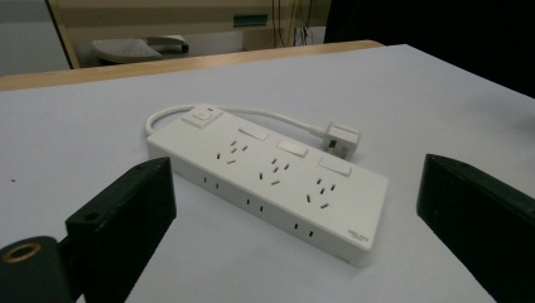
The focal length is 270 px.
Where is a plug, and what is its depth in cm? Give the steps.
Pixel: (341, 135)
Endpoints: (324, 133), (355, 147)
Apparent span = √((355 − 324)² + (147 − 133)²) = 34 px
Real span ≈ 3.5 cm
Distance = focal length × real span / apparent span = 270 × 3.5 / 34 = 27.8 cm
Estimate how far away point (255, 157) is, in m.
0.25
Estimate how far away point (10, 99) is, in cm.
31.7
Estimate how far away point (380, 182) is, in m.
0.24
